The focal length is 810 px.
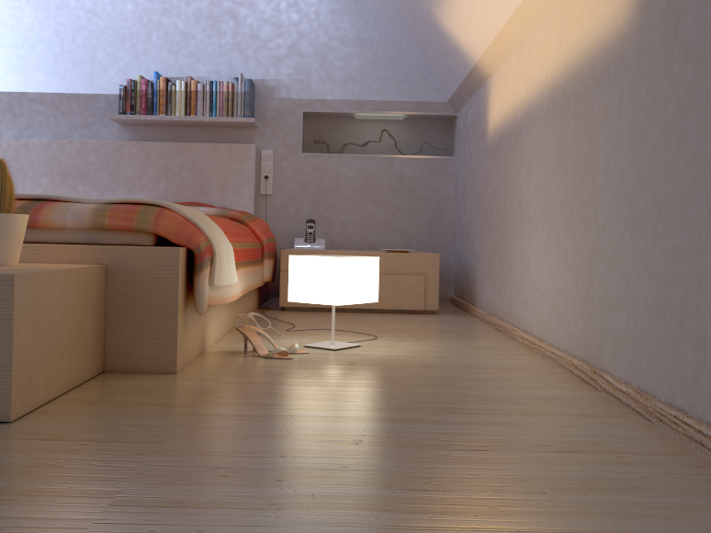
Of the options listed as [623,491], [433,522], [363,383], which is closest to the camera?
[433,522]

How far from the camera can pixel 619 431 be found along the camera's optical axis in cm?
175

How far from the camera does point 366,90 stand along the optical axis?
5306mm

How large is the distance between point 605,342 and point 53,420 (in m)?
1.43

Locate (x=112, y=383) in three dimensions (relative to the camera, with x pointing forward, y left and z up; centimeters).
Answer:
(214, 64, -31)

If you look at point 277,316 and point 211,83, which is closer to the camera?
point 277,316

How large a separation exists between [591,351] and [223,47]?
12.1 ft

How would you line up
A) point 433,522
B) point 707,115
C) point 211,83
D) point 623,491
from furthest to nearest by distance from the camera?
point 211,83, point 707,115, point 623,491, point 433,522

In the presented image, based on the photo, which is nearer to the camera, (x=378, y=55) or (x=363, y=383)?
(x=363, y=383)

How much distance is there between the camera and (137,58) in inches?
208

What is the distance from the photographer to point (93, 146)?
5.19m

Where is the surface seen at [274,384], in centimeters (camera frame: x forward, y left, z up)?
(219, 22, -32)

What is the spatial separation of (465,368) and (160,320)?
3.08 ft

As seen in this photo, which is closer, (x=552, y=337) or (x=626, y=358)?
(x=626, y=358)

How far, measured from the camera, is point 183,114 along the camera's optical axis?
5095 mm

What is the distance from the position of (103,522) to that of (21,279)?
29.6 inches

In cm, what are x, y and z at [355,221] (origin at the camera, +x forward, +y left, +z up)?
(533, 0, 30)

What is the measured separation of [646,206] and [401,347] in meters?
1.26

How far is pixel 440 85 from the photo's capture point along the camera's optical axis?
5132 millimetres

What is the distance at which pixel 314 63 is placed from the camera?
529 cm

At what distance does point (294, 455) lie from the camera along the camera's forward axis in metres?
1.49

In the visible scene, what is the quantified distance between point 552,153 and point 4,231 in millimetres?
1800

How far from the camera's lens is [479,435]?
1.68m
